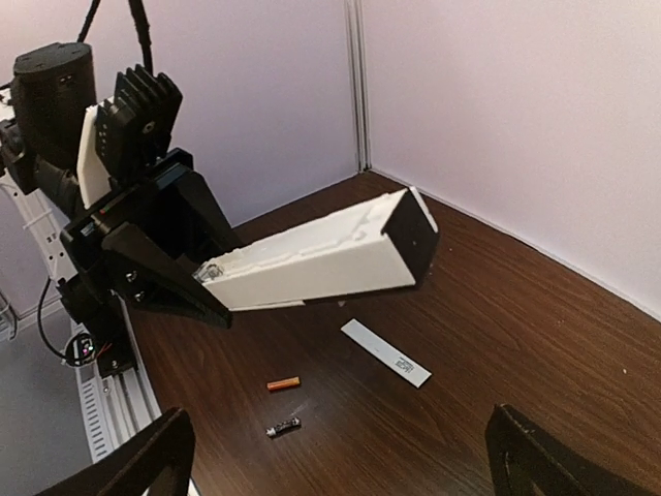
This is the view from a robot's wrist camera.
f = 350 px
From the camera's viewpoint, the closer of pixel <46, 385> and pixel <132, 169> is pixel <132, 169>.
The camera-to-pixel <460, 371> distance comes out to 438 mm.
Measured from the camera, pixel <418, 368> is 444 mm away.
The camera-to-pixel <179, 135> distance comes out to 659 mm.
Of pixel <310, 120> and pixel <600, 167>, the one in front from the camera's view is pixel <600, 167>.
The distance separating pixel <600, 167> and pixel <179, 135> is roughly 812 mm.
